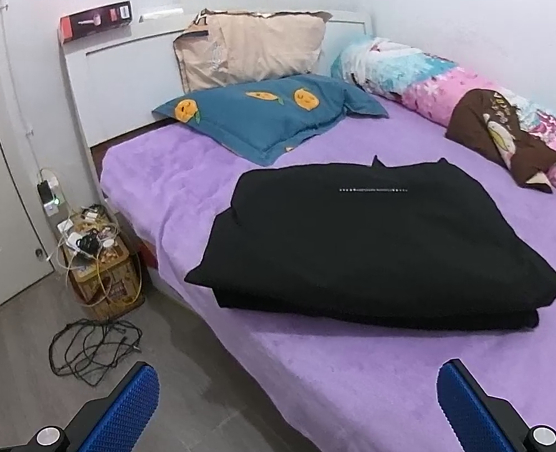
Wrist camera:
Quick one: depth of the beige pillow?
Approximately 111.7 centimeters
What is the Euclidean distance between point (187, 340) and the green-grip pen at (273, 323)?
I can't answer that: there isn't a green-grip pen in the photo.
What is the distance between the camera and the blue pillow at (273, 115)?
Approximately 97.2 centimeters
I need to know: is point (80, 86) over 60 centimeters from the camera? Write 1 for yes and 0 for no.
1
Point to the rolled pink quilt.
(554, 141)
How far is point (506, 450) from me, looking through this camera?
Approximately 5.6 centimeters
